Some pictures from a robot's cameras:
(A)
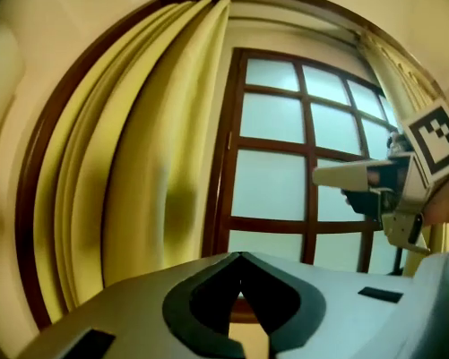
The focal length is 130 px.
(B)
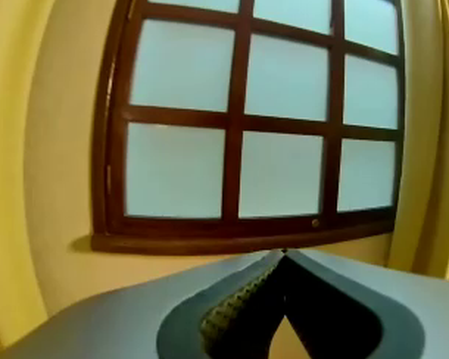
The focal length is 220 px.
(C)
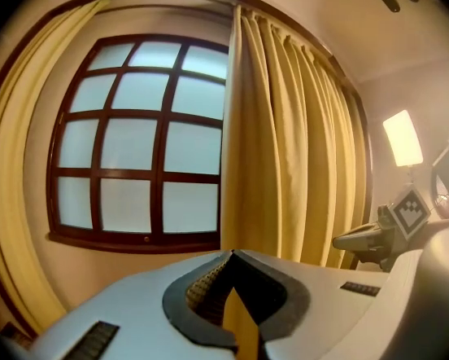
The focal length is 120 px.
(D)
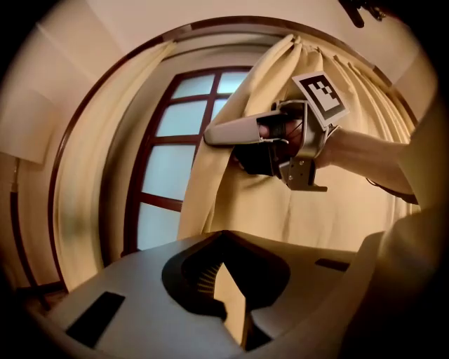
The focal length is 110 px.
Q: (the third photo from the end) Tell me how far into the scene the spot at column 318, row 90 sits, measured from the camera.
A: approximately 51.4 centimeters
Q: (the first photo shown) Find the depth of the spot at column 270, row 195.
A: approximately 38.4 centimeters
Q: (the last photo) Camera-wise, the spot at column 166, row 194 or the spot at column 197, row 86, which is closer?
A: the spot at column 166, row 194
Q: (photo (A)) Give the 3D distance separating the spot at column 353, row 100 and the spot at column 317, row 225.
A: approximately 65.2 centimeters
